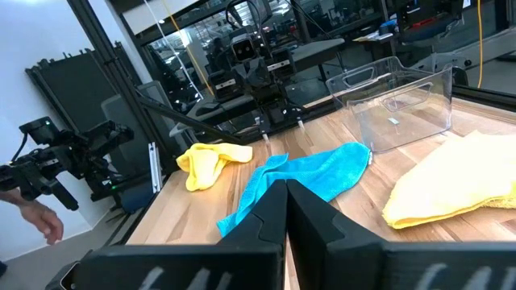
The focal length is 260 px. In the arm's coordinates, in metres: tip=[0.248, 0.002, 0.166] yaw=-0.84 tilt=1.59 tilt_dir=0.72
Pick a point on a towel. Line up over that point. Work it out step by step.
Towel: pixel (328, 171)
Going straight down, the gripper lands: below the picture
Offset right in the picture ≈ 0.045 m
Offset up in the picture ≈ 0.309 m
Picture right, in the arm's axes = (cos(yaw), sin(yaw)) = (cos(-0.84), sin(-0.84)) = (0.667, -0.745)
Picture up, in the arm's axes = (-sin(yaw), cos(yaw)) = (0.745, 0.667)
Move = offset right * picture right + offset up * picture up = 0.045 * (0.667, -0.745) + 0.309 * (0.745, 0.667) = (0.260, 0.173) m
Target = tip + move = (0.248, 0.002) + (0.260, 0.173) = (0.508, 0.175) m
Distance to move = sqrt(0.260^2 + 0.173^2) = 0.312 m
Already lined up (within 0.02 m)? 0.312 >= 0.02, so no
